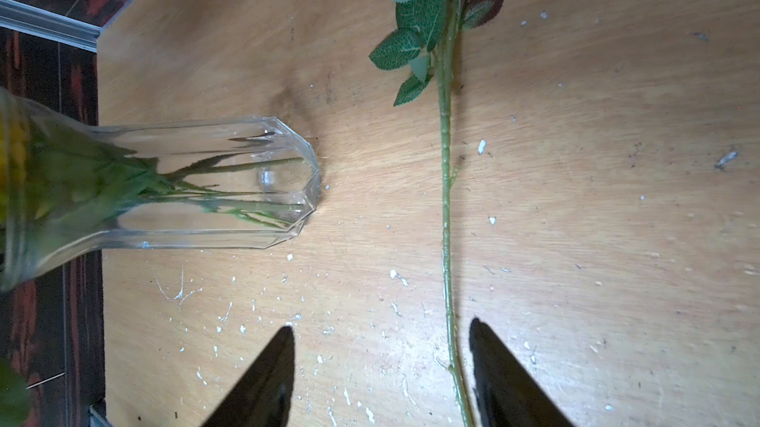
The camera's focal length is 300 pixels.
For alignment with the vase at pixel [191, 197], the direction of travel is left.
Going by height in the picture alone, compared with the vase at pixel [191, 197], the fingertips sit lower.
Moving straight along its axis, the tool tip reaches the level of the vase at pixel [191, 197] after 0.105 meters.
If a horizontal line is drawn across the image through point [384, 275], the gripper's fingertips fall below it.
